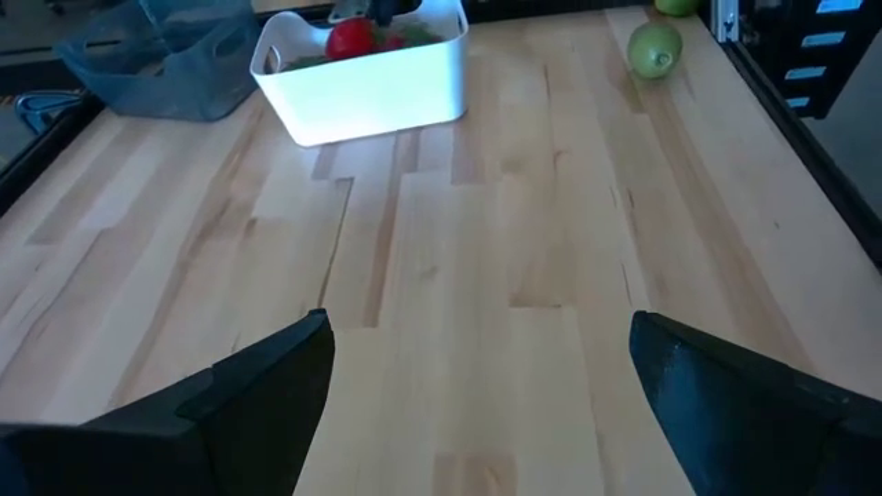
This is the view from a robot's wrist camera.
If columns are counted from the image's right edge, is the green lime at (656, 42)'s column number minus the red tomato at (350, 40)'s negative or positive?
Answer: negative
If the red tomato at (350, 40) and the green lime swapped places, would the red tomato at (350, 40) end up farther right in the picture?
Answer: yes
